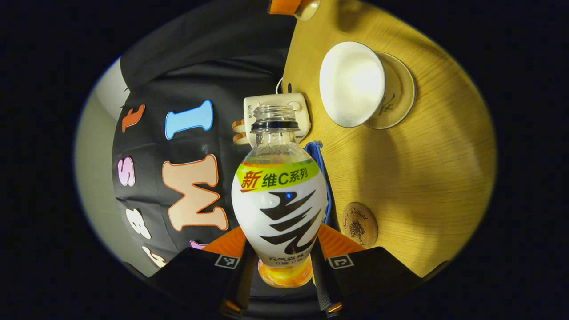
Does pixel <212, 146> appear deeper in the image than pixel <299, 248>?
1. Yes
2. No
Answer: 1
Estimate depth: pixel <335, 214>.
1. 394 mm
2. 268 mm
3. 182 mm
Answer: 2
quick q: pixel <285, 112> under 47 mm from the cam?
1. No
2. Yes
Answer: 1
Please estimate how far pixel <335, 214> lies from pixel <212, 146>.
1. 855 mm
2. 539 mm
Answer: 2
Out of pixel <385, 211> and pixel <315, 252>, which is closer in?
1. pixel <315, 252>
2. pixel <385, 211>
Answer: 1
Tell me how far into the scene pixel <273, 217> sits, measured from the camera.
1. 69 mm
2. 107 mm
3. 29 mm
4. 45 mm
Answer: 1
